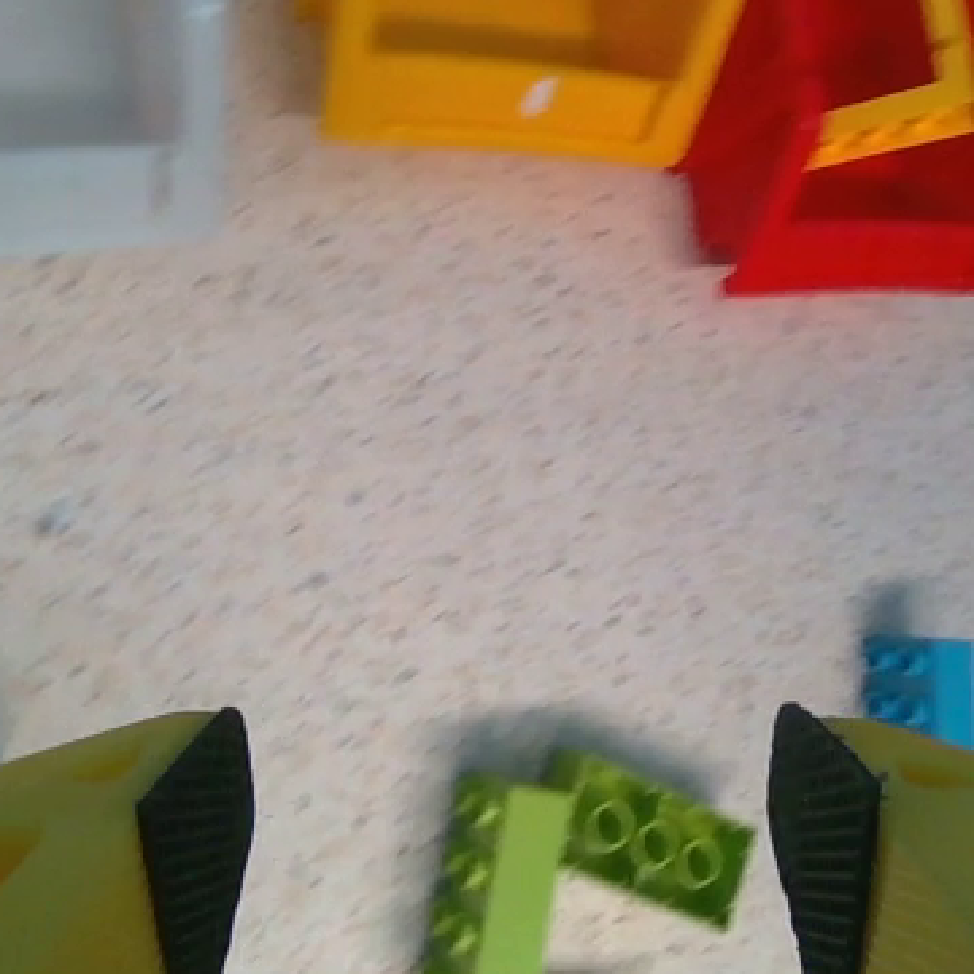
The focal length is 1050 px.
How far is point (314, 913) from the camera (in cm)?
28.6
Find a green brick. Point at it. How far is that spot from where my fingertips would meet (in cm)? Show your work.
Where the fingertips would meet: pixel (513, 767), depth ≈ 9.3 cm
Green brick: pixel (646, 840), depth ≈ 30.9 cm
Ahead = object depth - fingertip depth = 30.9 - 9.3 = 21.6 cm
Right of the fingertips ≈ 4.2 cm
Down from the fingertips ≈ 10.1 cm
Straight-line distance = √(ahead² + right² + down²) = √(21.6² + 4.2² + 10.1²) = 24.2 cm
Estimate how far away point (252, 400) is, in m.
0.306
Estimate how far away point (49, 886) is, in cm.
6.1
